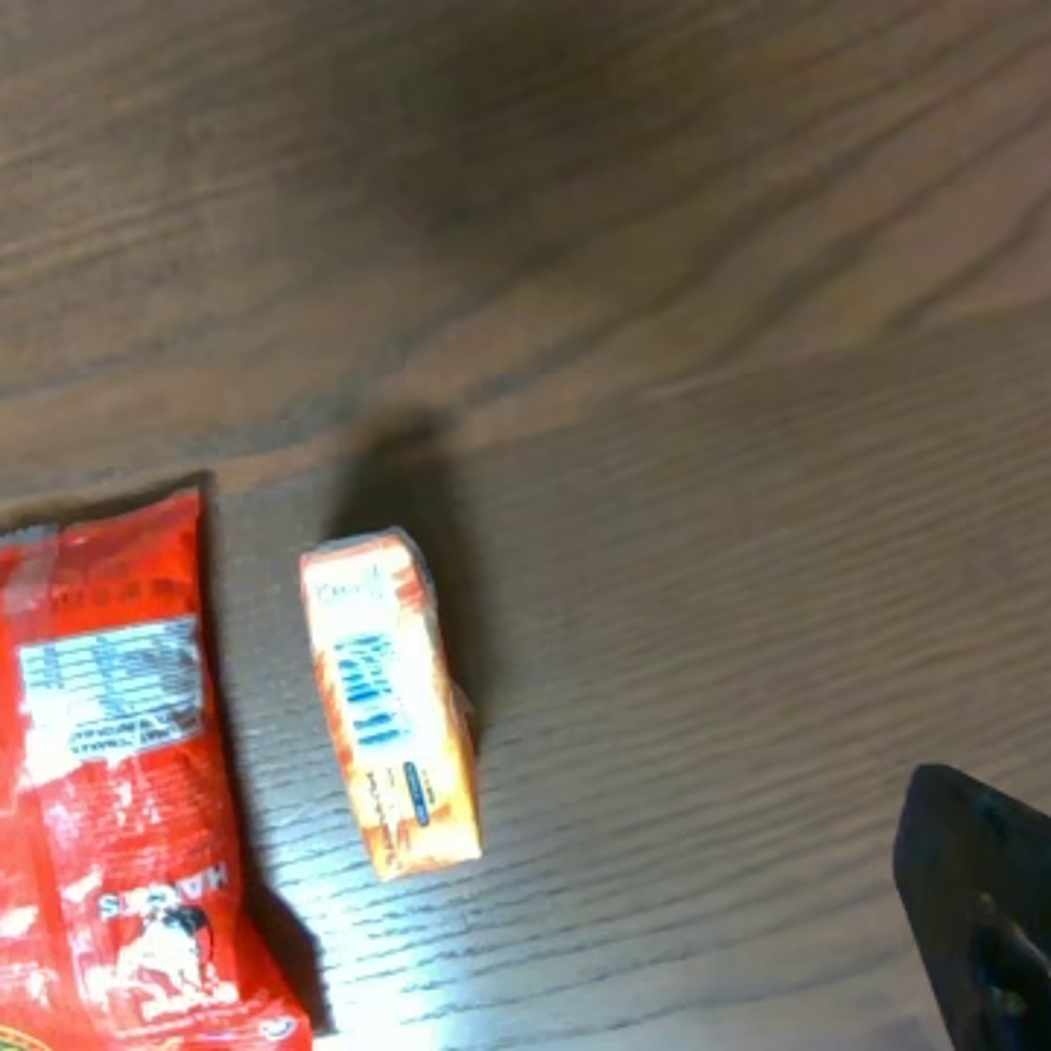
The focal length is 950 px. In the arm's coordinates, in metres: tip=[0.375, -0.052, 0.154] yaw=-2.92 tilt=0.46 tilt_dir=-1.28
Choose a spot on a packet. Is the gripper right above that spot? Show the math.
Packet: pixel (383, 681)
Spot straight below the gripper: (417, 696)
Gap right in the image: about -0.007 m
Gap up in the image: about 0.004 m
Image right, in the arm's axes = (cos(yaw), sin(yaw)) = (cos(-2.92), sin(-2.92)) = (-0.976, -0.220)
Image up, in the arm's axes = (-sin(yaw), cos(yaw)) = (0.220, -0.976)
Move = gap right * image right + gap up * image up = -0.007 * (-0.976, -0.220) + 0.004 * (0.220, -0.976) = (0.008, -0.002) m
Goal = tip + move = (0.375, -0.052) + (0.008, -0.002) = (0.383, -0.054) m
Length of the move = sqrt(0.008^2 + (-0.002)^2) = 0.008 m
Lined up (within 0.02 m)? 0.008 < 0.02, so yes
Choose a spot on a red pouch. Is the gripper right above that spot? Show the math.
Red pouch: pixel (7, 658)
Spot straight below the gripper: (417, 696)
Gap right in the image: about -0.101 m
Gap up in the image: about 0.005 m
Image right, in the arm's axes = (cos(yaw), sin(yaw)) = (cos(-2.92), sin(-2.92)) = (-0.976, -0.220)
Image up, in the arm's axes = (-sin(yaw), cos(yaw)) = (0.220, -0.976)
Move = gap right * image right + gap up * image up = -0.101 * (-0.976, -0.220) + 0.005 * (0.220, -0.976) = (0.100, 0.017) m
Goal = tip + move = (0.375, -0.052) + (0.100, 0.017) = (0.475, -0.035) m
Length of the move = sqrt(0.100^2 + 0.017^2) = 0.101 m
Lined up (within 0.02 m)? 0.101 >= 0.02, so no
